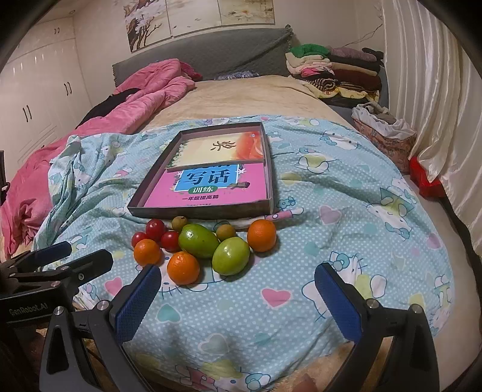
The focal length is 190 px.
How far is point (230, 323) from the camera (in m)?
0.167
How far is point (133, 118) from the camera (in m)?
0.600
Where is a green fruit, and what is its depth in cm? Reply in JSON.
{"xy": [231, 255], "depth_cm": 20.4}
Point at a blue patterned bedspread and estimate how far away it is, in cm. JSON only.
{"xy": [240, 334], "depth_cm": 15.9}
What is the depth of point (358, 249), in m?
0.207
